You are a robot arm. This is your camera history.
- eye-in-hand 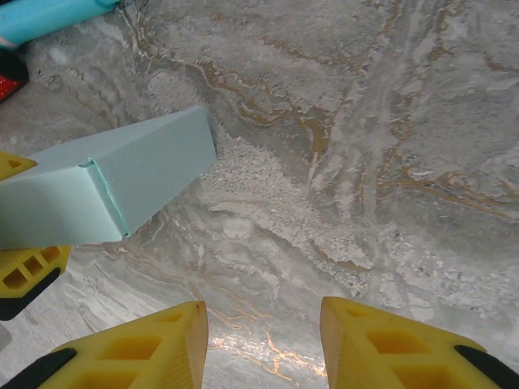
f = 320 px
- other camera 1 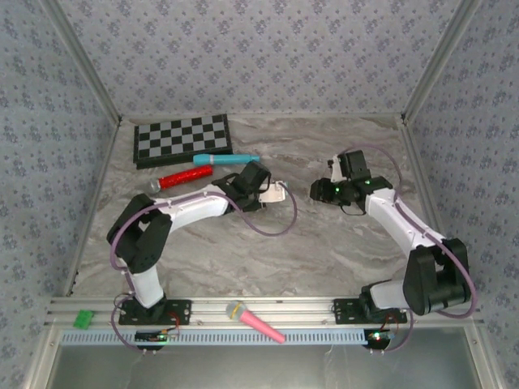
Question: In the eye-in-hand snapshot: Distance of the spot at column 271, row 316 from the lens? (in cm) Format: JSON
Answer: {"estimate_cm": 21.6}

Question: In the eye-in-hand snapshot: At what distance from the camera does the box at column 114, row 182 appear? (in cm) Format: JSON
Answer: {"estimate_cm": 14.9}

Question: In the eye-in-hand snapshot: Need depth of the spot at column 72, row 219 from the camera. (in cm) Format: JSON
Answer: {"estimate_cm": 15.5}

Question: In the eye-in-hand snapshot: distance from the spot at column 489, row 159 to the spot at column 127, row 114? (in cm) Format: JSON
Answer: {"estimate_cm": 27.1}

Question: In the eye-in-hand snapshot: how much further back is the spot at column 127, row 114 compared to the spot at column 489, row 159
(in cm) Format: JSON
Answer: {"estimate_cm": 11.7}

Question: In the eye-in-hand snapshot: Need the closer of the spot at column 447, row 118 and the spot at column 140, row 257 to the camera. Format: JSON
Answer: {"estimate": "spot at column 447, row 118"}

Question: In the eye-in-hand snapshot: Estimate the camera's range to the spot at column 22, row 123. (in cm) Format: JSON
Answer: {"estimate_cm": 35.2}

